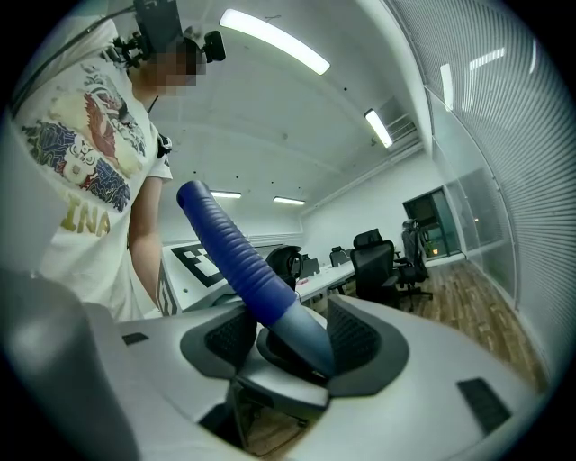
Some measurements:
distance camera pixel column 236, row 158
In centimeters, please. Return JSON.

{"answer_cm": 289.9}

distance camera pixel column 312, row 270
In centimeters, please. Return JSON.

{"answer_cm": 207.4}

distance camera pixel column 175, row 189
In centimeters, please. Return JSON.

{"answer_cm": 309.5}

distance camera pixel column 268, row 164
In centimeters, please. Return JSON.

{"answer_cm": 336.0}

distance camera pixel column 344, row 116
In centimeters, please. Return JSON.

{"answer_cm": 234.1}

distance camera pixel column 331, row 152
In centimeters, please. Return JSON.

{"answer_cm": 336.3}

